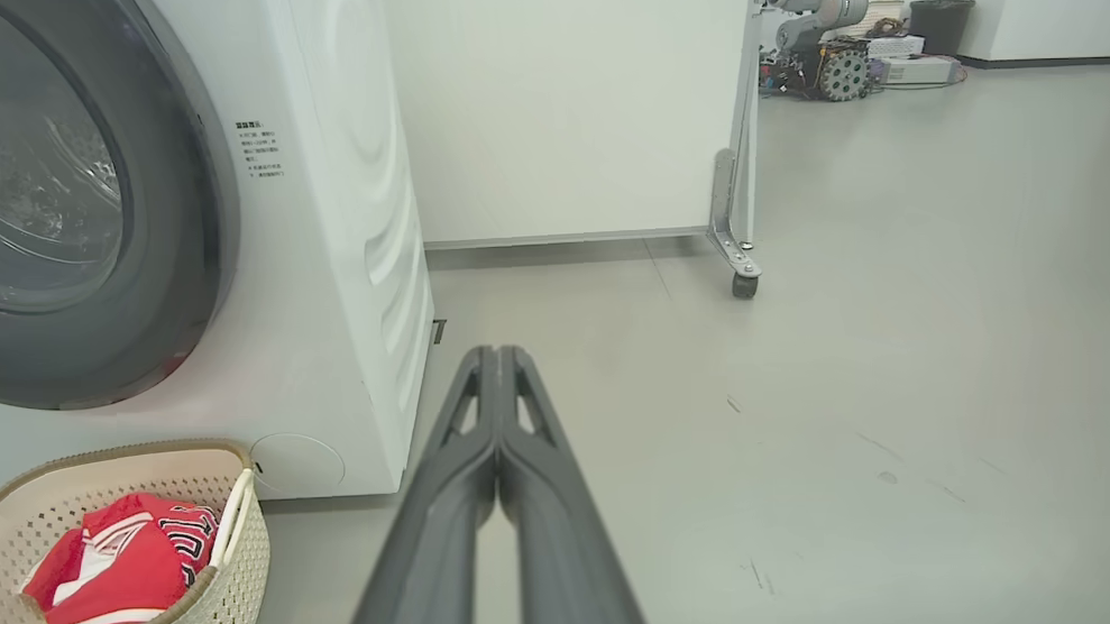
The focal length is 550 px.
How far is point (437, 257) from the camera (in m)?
1.207
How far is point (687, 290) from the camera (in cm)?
104.3
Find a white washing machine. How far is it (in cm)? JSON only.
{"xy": [89, 225], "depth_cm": 51.8}
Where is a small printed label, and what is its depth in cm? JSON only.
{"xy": [258, 137], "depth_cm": 43.6}
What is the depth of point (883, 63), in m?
2.069
